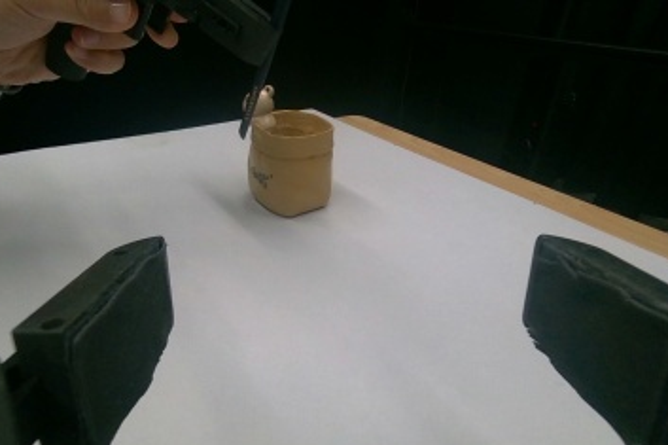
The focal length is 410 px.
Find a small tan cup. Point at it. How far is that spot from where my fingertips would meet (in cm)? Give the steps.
Where the fingertips would meet: at (342, 251), depth: about 11.2 cm
Small tan cup: at (290, 163), depth: about 35.0 cm
Ahead = object depth - fingertip depth = 35.0 - 11.2 = 23.8 cm
Right of the fingertips: about -2.5 cm
Down from the fingertips: about -6.0 cm
Distance = sqrt(ahead^2 + right^2 + down^2) = sqrt(23.8^2 + (-2.5)^2 + (-6.0)^2) = 24.7 cm
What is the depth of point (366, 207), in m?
0.400
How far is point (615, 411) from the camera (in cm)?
7.0
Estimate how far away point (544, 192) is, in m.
0.491
